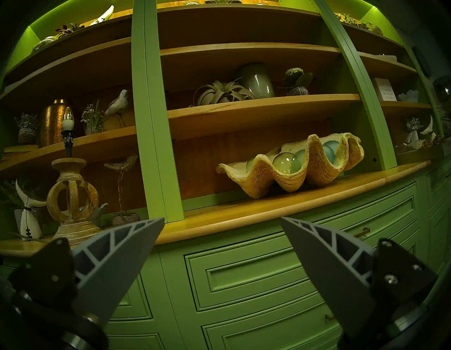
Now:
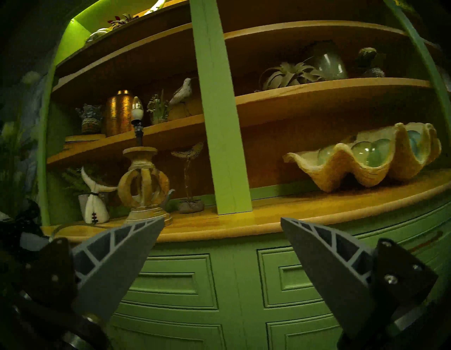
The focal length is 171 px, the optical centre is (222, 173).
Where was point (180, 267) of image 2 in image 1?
hidden
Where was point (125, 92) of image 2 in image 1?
[61, 101]
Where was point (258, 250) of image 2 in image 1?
[185, 256]
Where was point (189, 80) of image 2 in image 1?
[125, 91]
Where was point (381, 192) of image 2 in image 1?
[298, 196]
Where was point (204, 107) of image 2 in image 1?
[136, 119]
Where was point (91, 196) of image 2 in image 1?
[24, 211]
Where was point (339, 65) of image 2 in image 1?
[267, 84]
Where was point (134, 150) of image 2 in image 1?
[62, 161]
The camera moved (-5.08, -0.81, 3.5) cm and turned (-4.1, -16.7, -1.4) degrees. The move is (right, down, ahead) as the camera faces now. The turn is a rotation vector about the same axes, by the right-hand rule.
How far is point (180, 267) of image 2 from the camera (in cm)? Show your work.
Match in image 1: hidden, so can't triangulate
Estimated depth ≈ 37.3 cm
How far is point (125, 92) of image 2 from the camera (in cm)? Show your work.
Match in image 1: (61, 101)
Lens distortion: too large to triangulate
Estimated depth ≈ 72.0 cm
